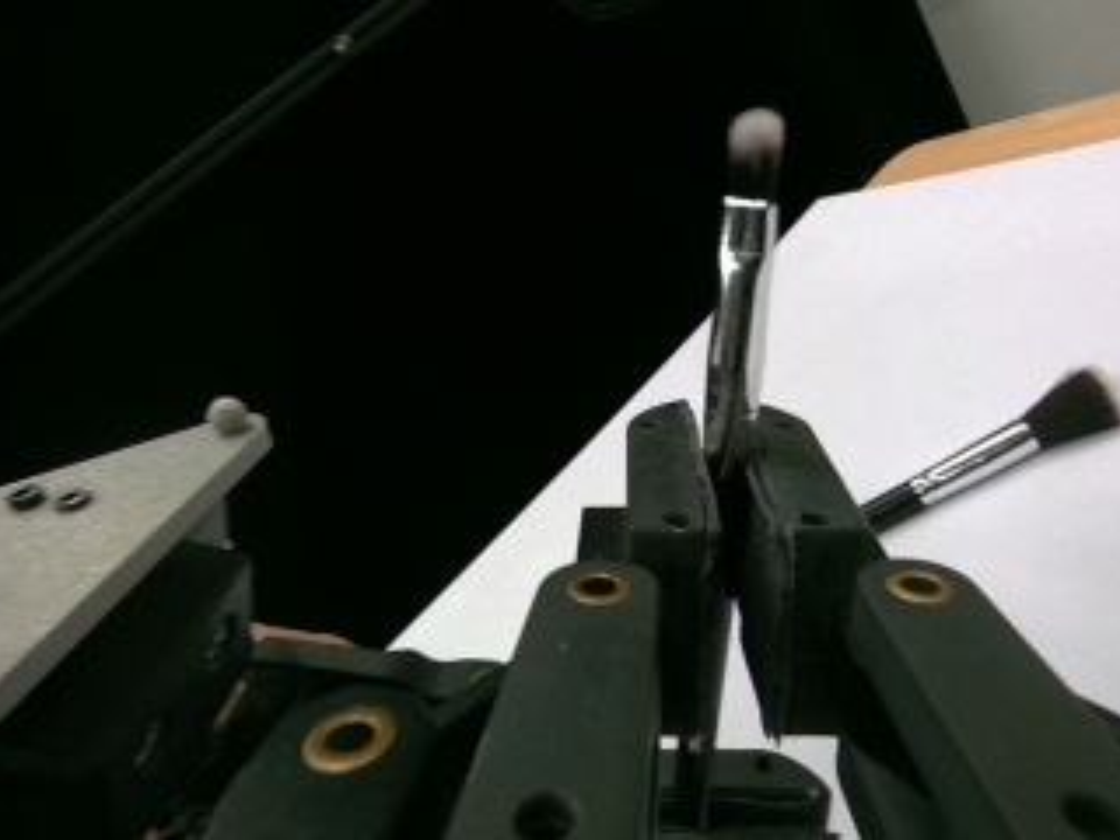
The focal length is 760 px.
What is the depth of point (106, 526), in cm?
10.2
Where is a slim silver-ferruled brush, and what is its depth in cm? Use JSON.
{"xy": [757, 131], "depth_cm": 8.3}
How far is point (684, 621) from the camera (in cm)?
8.1
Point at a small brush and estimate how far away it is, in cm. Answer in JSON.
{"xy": [1076, 411], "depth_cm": 26.2}
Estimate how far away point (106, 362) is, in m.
1.001
